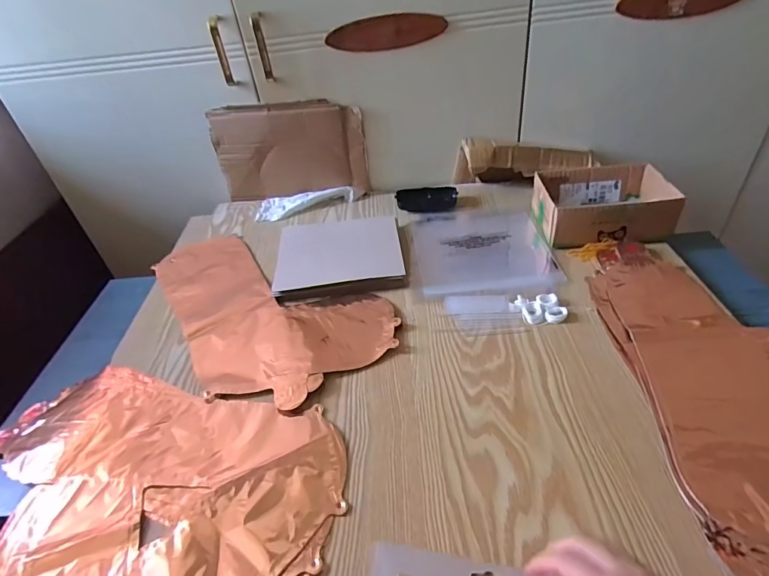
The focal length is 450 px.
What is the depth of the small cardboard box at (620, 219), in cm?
69.4
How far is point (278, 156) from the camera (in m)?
0.81
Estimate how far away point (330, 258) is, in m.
0.68
